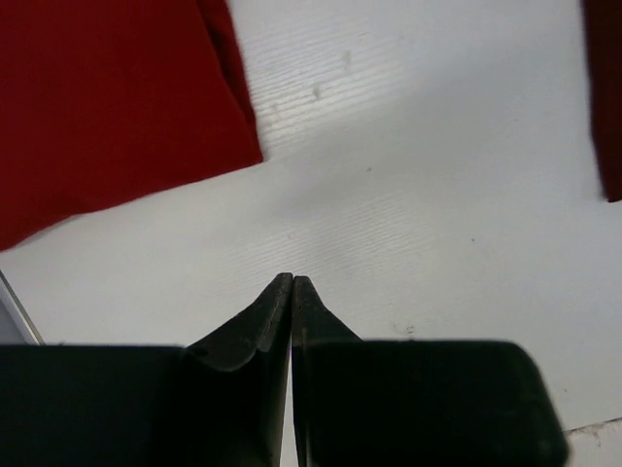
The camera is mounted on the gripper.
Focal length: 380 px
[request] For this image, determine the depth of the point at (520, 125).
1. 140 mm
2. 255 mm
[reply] 2
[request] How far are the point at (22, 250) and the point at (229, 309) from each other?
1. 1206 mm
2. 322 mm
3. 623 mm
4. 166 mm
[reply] 4
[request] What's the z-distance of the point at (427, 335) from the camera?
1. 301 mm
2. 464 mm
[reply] 1
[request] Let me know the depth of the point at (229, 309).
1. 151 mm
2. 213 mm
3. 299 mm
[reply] 3
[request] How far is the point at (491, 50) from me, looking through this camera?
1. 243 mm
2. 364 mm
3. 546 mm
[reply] 1
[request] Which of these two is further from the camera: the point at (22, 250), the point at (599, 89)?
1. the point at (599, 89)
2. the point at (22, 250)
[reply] 2
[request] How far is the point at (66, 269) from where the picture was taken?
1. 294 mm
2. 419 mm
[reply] 1
